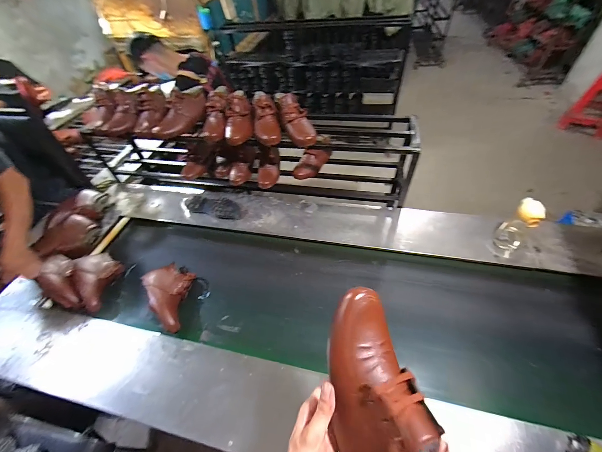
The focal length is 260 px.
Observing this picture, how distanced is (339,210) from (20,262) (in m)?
1.385

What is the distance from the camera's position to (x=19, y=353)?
0.878 meters

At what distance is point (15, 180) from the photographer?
1.041 metres

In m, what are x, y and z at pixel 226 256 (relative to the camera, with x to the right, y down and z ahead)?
(-0.309, 0.127, 1.082)

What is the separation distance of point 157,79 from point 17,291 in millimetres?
1355

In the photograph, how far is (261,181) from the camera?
1.241m

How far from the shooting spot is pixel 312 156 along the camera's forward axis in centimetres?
124.3

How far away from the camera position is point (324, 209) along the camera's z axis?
1.186m

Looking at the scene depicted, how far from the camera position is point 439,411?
801 mm

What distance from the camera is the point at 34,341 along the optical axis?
91.2 cm

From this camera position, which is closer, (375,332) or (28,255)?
(375,332)

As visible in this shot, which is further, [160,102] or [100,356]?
[160,102]

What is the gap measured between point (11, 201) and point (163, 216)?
0.545 m

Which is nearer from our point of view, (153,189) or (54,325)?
(54,325)

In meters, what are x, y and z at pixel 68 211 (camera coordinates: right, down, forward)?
(-1.100, -0.067, 1.240)

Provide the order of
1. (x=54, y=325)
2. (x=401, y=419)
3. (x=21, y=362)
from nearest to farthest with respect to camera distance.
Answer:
1. (x=401, y=419)
2. (x=21, y=362)
3. (x=54, y=325)

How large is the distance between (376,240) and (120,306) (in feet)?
3.493

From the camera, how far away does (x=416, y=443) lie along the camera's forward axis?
0.313 meters

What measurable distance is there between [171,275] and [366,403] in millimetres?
880

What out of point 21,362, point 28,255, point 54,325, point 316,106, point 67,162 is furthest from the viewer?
point 316,106

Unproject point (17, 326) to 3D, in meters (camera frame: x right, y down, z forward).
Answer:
(-1.026, 0.363, 0.949)

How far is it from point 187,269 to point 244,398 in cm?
51.7

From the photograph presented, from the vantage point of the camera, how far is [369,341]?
1.240 ft
